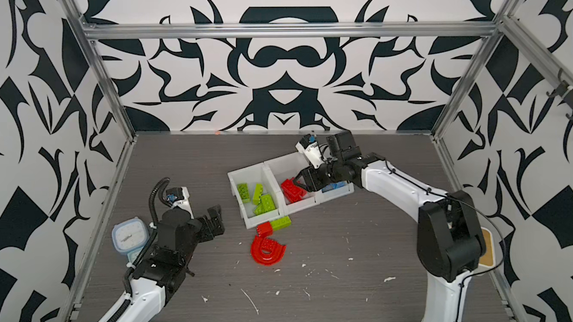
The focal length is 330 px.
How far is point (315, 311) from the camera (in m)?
0.837
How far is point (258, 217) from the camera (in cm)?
95.3
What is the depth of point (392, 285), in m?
0.881
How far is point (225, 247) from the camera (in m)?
0.942
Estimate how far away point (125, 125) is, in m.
1.220
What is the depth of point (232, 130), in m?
1.289
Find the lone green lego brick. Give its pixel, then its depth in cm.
(243, 188), 104.4 cm
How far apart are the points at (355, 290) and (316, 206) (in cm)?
26.4
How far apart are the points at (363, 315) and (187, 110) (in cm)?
88.8
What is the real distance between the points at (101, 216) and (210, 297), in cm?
48.3
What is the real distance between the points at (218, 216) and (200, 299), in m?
0.254
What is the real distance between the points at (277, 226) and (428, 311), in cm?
45.3
